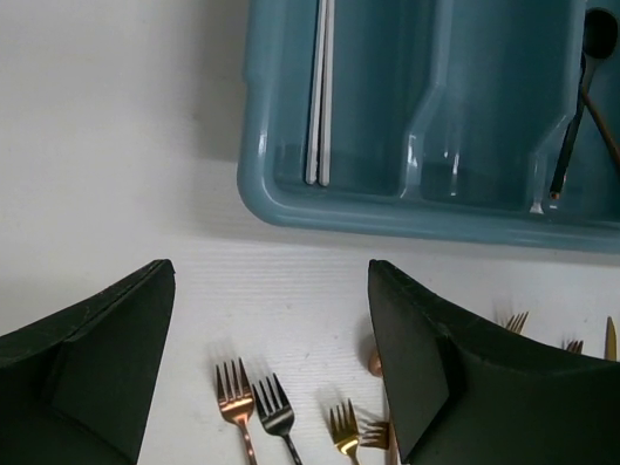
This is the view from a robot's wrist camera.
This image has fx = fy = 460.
Holding the gold fork @ (237,405) in place, would the gripper need a rightward shift to come in line with it?
no
which way do i move the gripper sideways to get away from the tray @ (502,89)?
left
What vertical direction in the picture is the gold fork @ (237,405) from the tray @ (502,89), up or down?
down
